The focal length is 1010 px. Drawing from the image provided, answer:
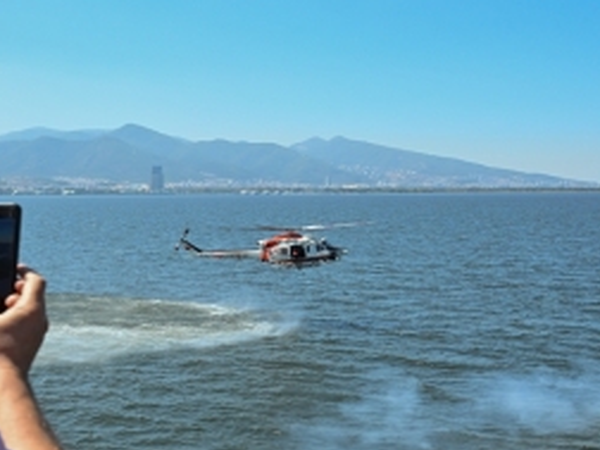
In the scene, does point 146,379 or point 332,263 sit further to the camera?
point 332,263

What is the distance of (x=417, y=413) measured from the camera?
2206 centimetres

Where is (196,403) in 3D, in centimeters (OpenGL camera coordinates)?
(-227, -390, -2187)

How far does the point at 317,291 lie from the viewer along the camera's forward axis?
43.5m

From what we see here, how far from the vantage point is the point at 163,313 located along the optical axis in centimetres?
3596

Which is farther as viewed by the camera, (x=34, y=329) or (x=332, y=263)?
(x=332, y=263)

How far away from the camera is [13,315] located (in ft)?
5.74

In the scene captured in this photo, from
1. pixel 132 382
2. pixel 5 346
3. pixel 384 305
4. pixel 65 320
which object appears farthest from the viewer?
pixel 384 305

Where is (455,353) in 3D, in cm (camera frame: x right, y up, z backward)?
(437, -366, -2915)

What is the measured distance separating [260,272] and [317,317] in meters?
16.5

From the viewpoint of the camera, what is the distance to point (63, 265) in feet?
188

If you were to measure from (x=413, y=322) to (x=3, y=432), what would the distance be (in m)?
33.9

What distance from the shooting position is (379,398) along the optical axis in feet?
76.7

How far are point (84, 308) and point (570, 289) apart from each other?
21.4 metres

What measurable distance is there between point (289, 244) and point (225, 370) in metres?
28.1

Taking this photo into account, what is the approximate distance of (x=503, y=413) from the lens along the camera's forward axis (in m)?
22.1

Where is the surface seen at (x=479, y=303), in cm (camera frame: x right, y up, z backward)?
(691, -307, -4010)

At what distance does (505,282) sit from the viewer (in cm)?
4826

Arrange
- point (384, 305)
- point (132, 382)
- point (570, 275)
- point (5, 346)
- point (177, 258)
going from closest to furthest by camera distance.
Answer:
point (5, 346) → point (132, 382) → point (384, 305) → point (570, 275) → point (177, 258)

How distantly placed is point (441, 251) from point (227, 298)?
31160 millimetres

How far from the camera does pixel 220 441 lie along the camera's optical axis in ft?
63.6

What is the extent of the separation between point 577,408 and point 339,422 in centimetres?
534

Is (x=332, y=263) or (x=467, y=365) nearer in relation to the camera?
(x=467, y=365)
